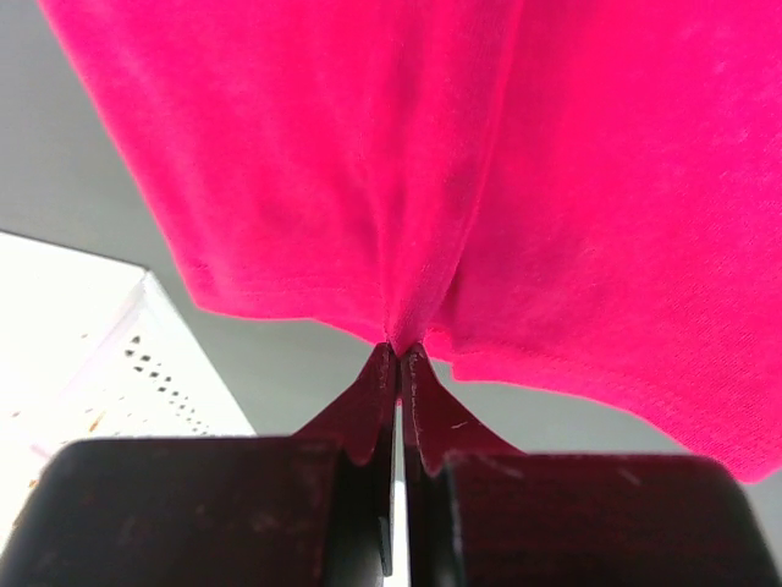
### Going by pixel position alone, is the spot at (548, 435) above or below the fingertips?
below

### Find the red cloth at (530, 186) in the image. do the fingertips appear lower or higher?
lower

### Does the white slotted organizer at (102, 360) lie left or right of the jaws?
left

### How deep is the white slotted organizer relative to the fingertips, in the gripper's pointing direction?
2.7 cm

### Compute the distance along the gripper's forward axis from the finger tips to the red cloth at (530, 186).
1.1 cm

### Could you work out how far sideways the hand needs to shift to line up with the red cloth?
right 3.1 cm

